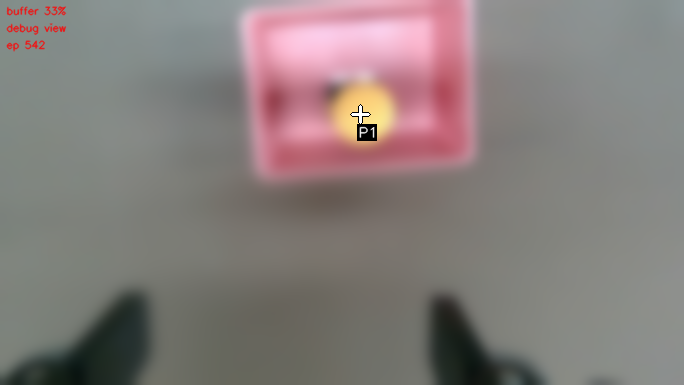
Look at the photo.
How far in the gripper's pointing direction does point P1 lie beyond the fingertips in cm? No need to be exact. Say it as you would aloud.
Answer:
fourteen centimetres
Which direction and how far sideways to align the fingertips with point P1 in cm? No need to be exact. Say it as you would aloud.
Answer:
right: three centimetres
